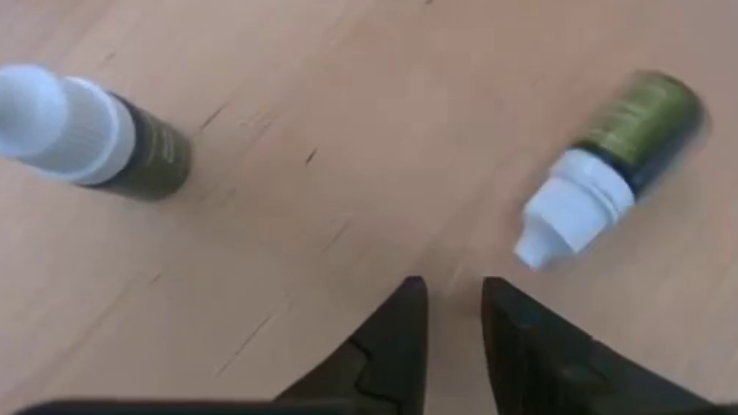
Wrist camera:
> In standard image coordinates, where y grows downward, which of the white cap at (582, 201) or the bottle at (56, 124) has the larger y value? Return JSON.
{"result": "the white cap"}
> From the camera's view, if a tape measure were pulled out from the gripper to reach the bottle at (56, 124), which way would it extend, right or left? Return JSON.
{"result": "left"}
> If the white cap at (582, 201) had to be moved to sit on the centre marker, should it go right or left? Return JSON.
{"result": "left"}
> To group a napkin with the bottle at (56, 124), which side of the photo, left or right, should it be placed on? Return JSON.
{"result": "left"}
